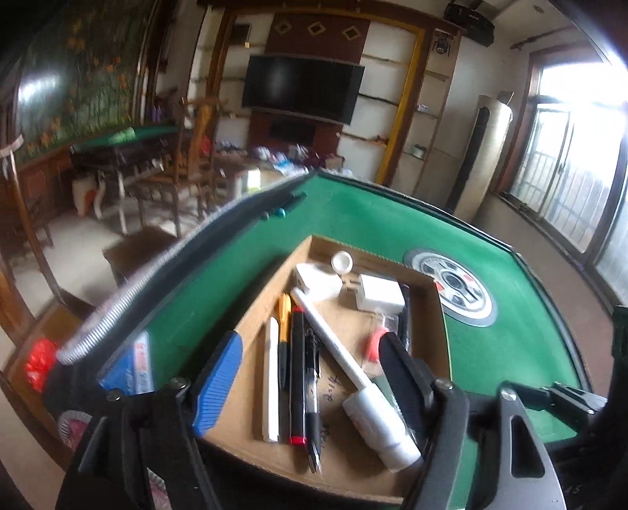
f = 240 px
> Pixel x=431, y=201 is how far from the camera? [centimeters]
About 221.0 centimeters from the camera.
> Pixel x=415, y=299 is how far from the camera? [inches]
Approximately 13.3 inches.
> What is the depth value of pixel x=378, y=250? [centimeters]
Close to 44.3 centimeters.
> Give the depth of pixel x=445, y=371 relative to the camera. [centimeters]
Approximately 20.5 centimeters.
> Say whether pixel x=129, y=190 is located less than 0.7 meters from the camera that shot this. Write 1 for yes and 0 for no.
0
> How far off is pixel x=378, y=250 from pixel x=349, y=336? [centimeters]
That's roughly 23.0 centimeters.
